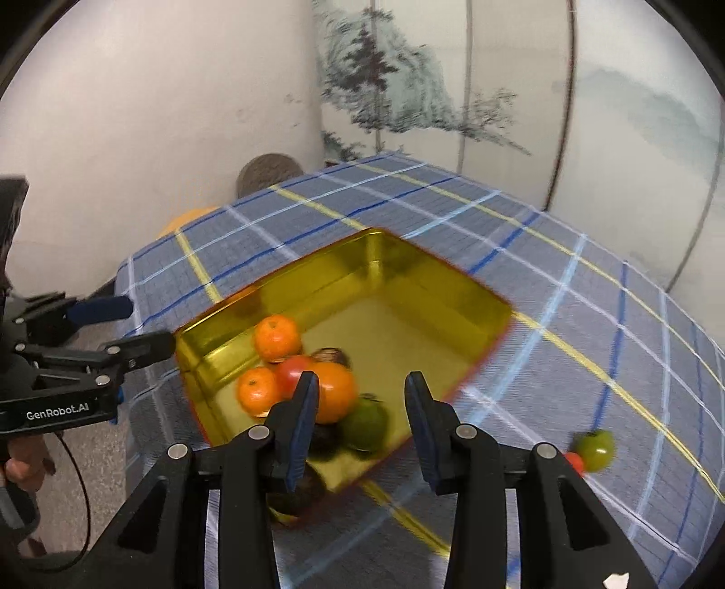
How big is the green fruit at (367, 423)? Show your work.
Real span ≈ 2.8 cm
Edge pixels: (343, 418), (388, 428)
Apparent span = √((388 − 343)² + (428 − 418)²) = 46 px
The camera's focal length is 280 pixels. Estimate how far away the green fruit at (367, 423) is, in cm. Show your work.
Depth = focal length × real span ÷ apparent span = 280 × 2.8 ÷ 46 = 17.0 cm
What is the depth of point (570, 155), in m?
0.53
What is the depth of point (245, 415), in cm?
19.5
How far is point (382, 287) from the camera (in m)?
0.29
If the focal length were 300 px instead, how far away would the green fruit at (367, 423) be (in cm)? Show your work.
Depth = focal length × real span ÷ apparent span = 300 × 2.8 ÷ 46 = 18.3 cm
